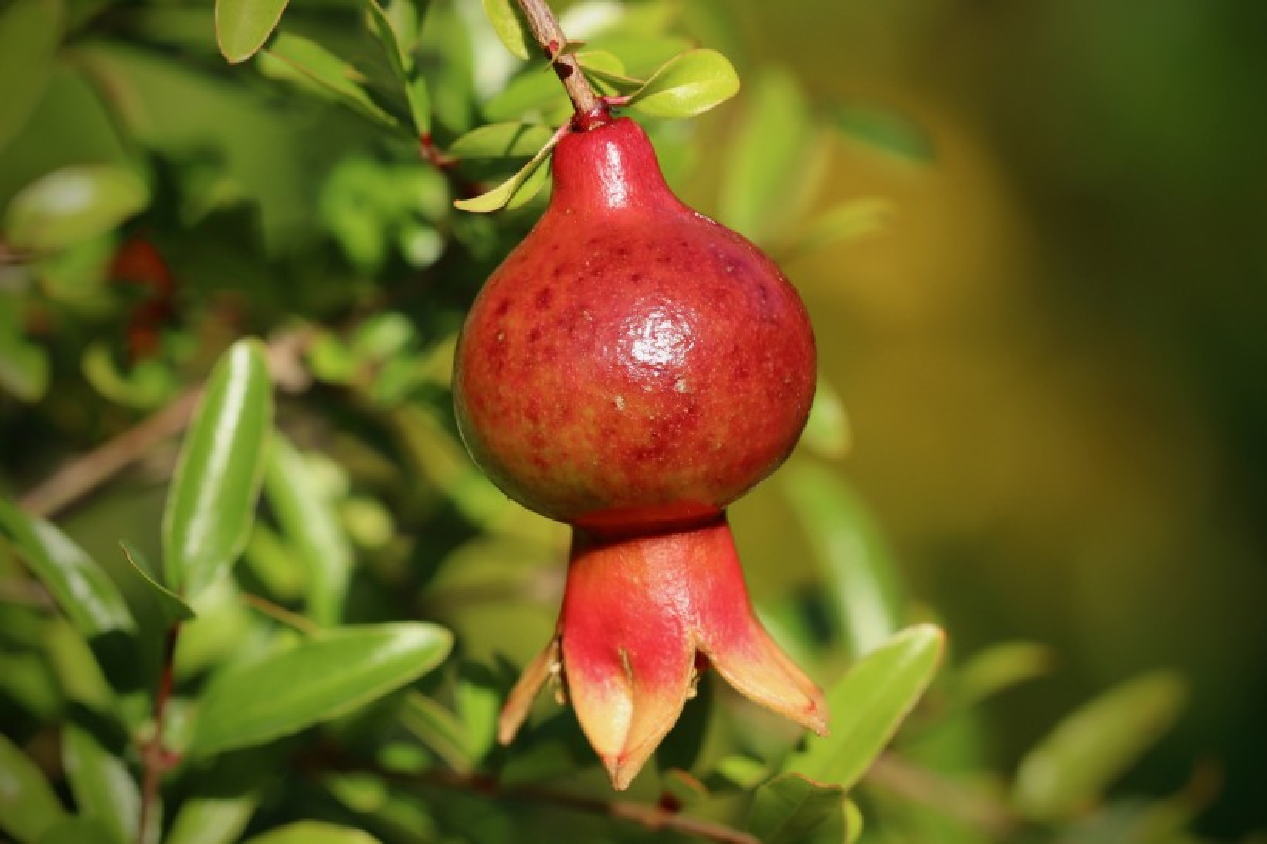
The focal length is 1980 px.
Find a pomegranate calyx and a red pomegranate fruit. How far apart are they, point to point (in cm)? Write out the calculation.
Pomegranate calyx: at (655, 642), depth ≈ 21.5 cm
Red pomegranate fruit: at (638, 438), depth ≈ 19.9 cm
Gap in the image plane ≈ 2.2 cm
Depth gap = 21.5 − 19.9 = 1.6 cm
Total distance = √(gap in the image plane² + depth gap²) = √(2.2² + 1.6²) = 2.7 cm
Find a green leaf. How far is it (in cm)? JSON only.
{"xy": [314, 684], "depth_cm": 24.3}
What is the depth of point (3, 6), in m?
0.269
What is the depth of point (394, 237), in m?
0.292
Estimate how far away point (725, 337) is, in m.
0.200
